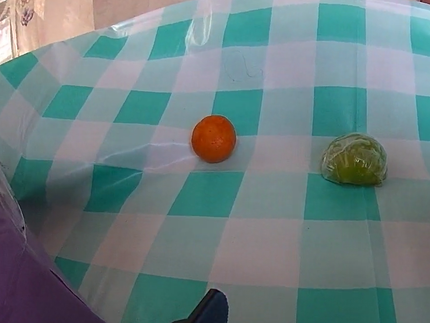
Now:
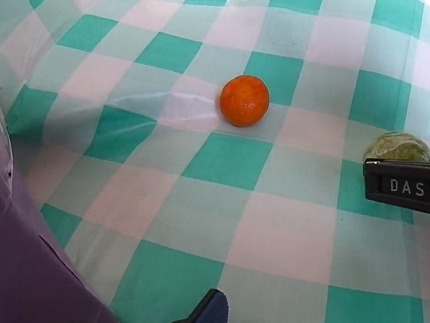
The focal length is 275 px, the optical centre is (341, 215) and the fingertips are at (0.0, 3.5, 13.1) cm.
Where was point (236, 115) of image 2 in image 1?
[207, 153]
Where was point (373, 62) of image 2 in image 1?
[326, 76]
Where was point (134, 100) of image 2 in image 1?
[119, 156]
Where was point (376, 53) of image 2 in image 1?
[328, 67]
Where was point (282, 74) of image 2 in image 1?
[246, 107]
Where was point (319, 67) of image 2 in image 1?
[278, 93]
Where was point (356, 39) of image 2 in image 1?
[307, 59]
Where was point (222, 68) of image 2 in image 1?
[192, 112]
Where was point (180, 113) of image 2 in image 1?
[162, 160]
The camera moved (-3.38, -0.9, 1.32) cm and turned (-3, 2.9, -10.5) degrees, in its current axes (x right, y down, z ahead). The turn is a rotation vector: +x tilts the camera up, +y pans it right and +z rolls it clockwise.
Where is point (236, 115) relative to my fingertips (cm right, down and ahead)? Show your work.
Match in image 1: (207, 153)
Lens distortion: too large to triangulate
Depth by eye ~ 20.4 cm
Right of the camera ~ -8.7 cm
Down from the camera ~ -8.2 cm
Offset = (right, down, depth) - fingertips = (-8.7, -8.2, 20.4) - (0.0, 3.5, 13.1) = (-8.7, -11.7, 7.3) cm
Would the fingertips close on that exact spot? no
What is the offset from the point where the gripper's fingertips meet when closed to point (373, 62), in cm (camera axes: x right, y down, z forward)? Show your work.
Match in image 1: (326, 76)
Lens distortion: too large to triangulate
Depth by eye ~ 24.8 cm
Right of the camera ~ 3.3 cm
Down from the camera ~ -15.6 cm
Offset = (right, down, depth) - fingertips = (3.3, -15.6, 24.8) - (0.0, 3.5, 13.1) = (3.3, -19.1, 11.7) cm
Would the fingertips close on that exact spot? no
